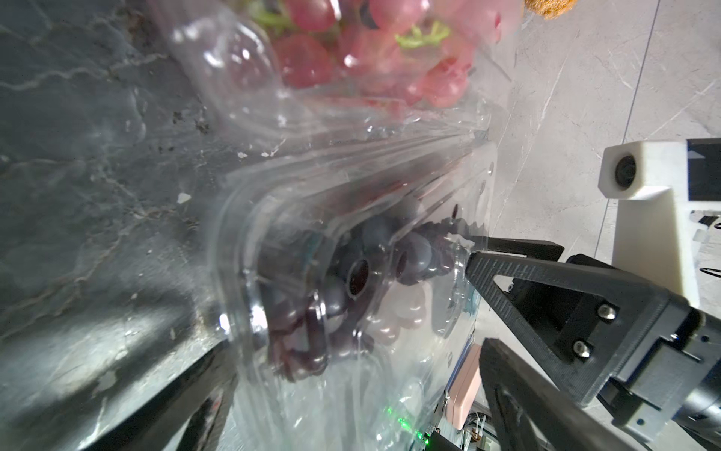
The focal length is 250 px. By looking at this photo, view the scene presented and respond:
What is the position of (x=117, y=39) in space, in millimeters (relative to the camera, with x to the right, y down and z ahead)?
(-68, -46, 70)

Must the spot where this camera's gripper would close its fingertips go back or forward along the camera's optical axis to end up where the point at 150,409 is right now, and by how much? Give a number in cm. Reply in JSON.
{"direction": "back", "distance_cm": 3.2}

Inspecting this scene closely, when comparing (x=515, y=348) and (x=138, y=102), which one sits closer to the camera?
(x=138, y=102)

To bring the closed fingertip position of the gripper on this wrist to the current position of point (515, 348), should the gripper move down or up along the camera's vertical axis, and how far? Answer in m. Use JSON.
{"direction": "down", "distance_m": 0.220}

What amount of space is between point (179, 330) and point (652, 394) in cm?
19.9

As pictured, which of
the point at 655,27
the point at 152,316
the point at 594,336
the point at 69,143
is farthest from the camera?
the point at 655,27

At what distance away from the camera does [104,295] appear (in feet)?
0.25

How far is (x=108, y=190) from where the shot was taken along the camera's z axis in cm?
7.3

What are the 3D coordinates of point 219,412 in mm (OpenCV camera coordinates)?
(-47, 62, 85)

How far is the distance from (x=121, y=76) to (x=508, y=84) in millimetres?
539

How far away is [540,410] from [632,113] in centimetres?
50.4

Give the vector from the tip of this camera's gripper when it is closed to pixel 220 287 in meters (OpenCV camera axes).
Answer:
(-0.057, -0.023, 0.009)

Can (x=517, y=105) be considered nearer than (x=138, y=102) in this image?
No

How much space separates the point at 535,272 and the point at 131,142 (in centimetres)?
17.7

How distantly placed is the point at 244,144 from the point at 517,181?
51.5cm

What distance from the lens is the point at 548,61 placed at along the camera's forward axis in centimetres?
41.2

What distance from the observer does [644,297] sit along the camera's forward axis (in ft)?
0.36

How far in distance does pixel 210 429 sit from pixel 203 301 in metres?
0.04

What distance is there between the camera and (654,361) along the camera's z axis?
0.358 feet

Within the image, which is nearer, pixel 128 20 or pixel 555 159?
pixel 128 20

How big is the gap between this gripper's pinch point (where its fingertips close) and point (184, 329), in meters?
0.07

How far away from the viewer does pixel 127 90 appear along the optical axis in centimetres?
7.3

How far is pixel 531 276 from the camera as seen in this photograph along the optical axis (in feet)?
0.43

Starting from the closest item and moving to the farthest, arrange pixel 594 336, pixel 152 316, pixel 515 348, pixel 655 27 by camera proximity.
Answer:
pixel 152 316
pixel 594 336
pixel 655 27
pixel 515 348

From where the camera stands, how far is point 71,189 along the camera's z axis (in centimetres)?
6.8

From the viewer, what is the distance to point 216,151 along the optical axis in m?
0.10

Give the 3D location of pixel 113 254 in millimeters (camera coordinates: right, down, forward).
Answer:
(-75, 11, 77)
